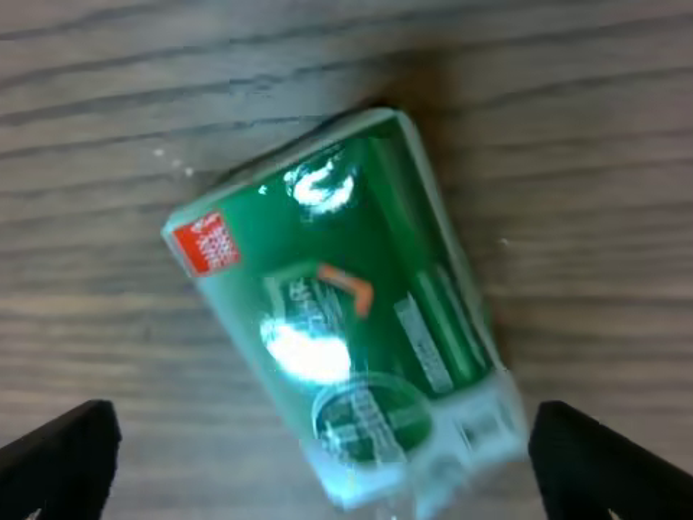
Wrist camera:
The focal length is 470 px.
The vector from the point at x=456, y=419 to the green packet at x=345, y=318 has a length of 3.6cm.
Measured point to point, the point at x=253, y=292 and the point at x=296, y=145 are 3.6cm apart.
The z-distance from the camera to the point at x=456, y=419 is 10.7cm.
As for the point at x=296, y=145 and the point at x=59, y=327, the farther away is the point at x=59, y=327.
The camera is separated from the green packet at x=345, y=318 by 9.6cm.
